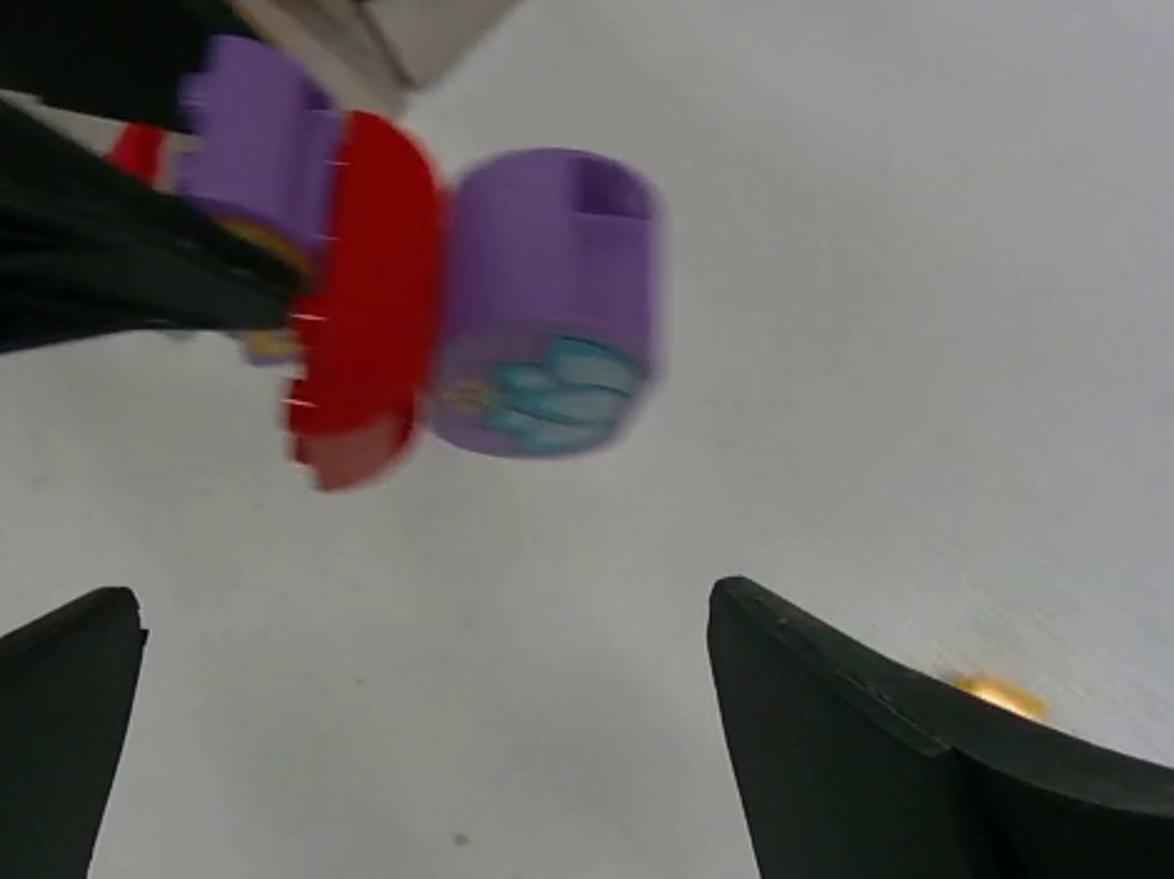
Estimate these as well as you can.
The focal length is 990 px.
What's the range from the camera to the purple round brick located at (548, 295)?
Estimated at 14.7 centimeters.
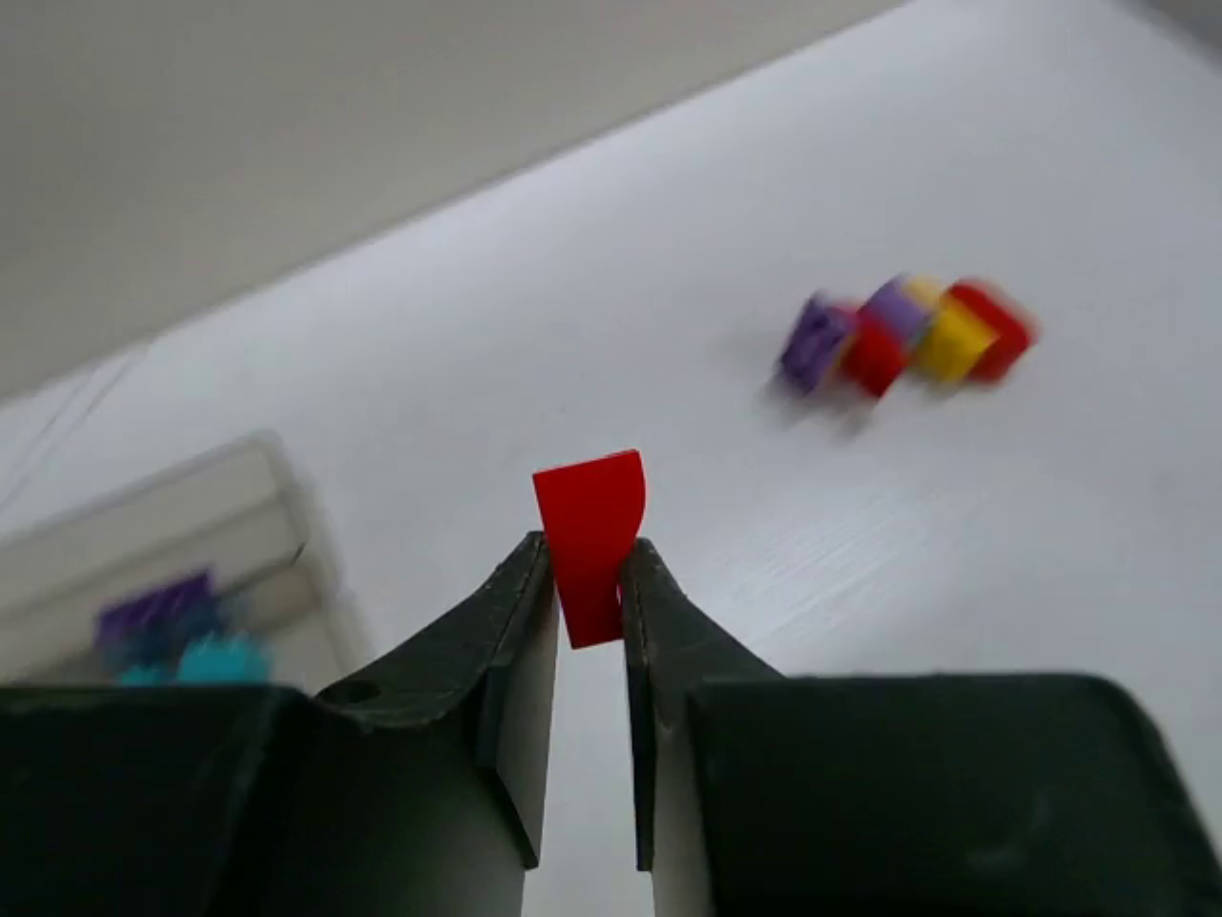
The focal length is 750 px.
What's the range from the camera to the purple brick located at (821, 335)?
Estimated at 43.0 centimeters.
